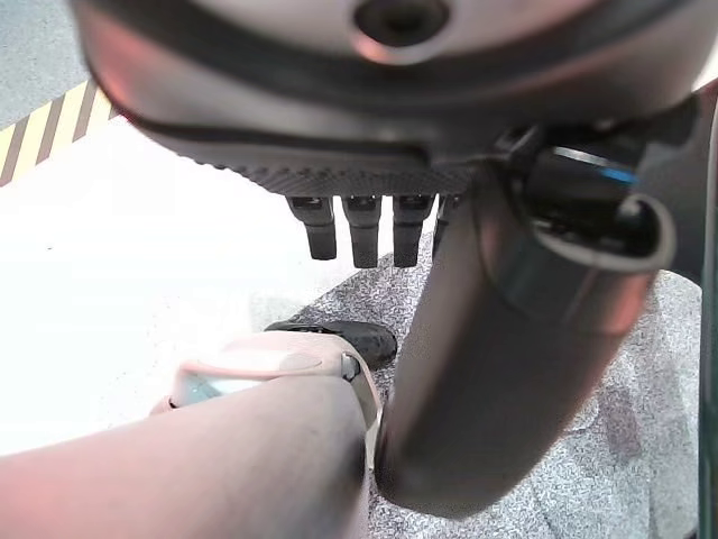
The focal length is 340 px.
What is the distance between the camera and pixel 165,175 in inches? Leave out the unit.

21.0

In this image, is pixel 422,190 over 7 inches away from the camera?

nope

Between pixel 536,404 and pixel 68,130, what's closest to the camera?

pixel 536,404

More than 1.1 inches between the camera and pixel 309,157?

yep

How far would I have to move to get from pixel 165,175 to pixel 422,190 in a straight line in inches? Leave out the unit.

23.1

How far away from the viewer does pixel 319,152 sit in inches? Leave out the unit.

2.5

